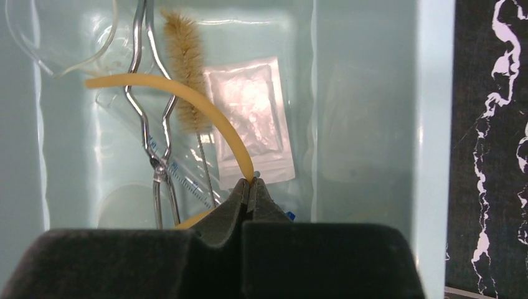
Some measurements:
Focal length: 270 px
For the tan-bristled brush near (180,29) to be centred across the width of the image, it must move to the right.
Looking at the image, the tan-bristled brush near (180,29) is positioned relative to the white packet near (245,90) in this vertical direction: up.
